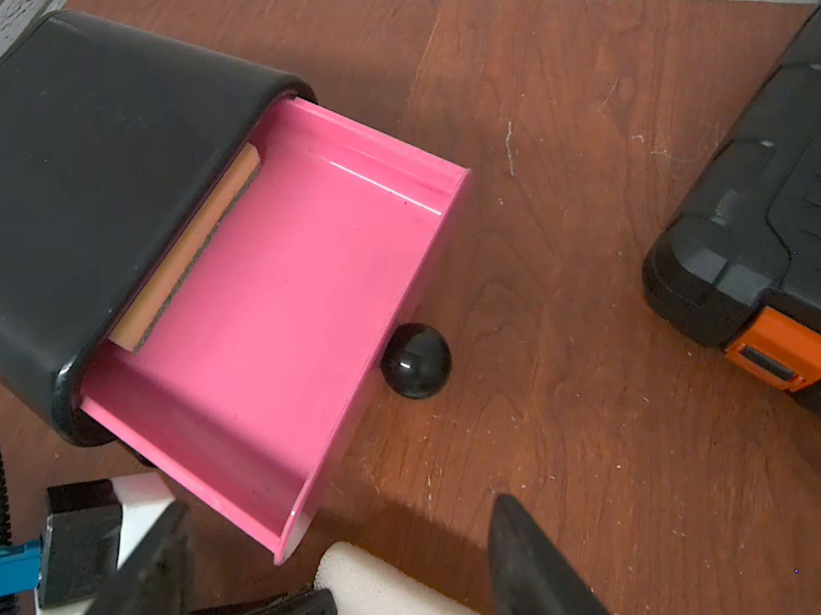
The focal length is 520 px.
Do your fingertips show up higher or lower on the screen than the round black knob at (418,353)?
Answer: lower
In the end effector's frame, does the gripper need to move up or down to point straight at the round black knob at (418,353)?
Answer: down
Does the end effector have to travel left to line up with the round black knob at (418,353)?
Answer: nope
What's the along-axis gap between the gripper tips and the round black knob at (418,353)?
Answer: 12.9 centimeters
